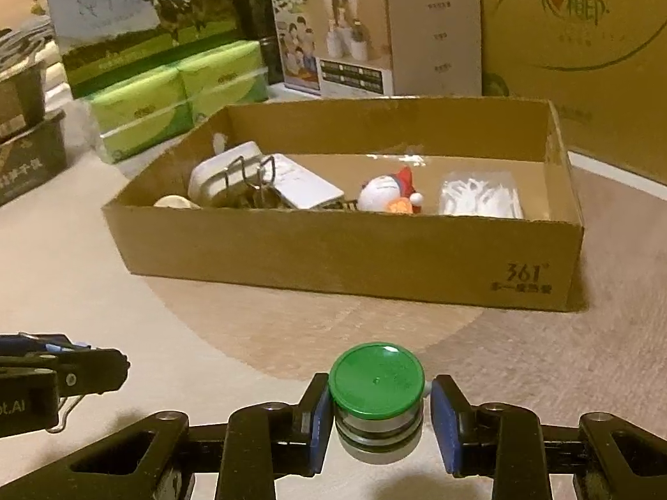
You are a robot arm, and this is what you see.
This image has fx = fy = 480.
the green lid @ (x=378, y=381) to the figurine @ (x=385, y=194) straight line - 22.1 centimeters
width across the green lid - 2.7 centimeters
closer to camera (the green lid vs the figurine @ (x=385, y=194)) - the green lid
